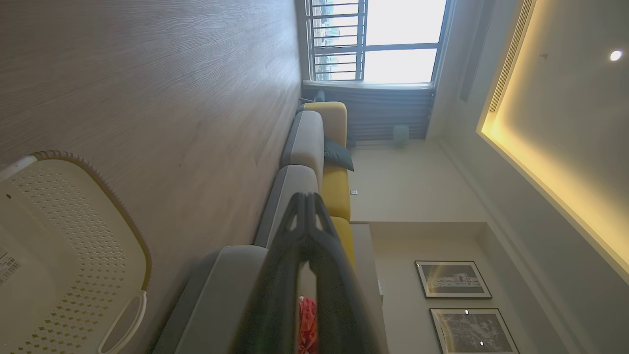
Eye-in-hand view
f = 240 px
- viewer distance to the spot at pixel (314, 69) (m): 3.77
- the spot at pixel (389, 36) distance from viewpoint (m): 3.70
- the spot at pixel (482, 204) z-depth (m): 2.88
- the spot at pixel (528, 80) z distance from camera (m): 2.73
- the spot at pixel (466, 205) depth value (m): 2.86
